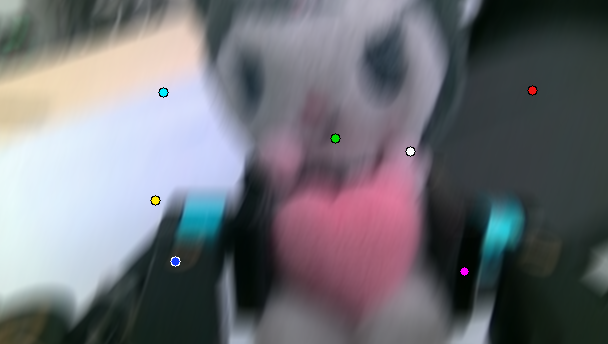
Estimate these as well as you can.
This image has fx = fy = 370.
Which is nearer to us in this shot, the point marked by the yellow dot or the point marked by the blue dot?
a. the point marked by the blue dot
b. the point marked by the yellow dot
a

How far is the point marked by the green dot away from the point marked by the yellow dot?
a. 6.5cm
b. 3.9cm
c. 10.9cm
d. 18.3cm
d

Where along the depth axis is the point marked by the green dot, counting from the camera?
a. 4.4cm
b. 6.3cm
b

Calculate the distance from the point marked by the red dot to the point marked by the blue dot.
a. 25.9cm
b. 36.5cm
a

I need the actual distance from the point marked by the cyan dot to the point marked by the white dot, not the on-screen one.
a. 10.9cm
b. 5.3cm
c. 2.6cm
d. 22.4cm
d

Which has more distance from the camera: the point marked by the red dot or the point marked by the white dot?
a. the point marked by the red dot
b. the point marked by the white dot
a

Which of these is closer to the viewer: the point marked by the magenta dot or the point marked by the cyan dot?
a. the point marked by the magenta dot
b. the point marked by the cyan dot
a

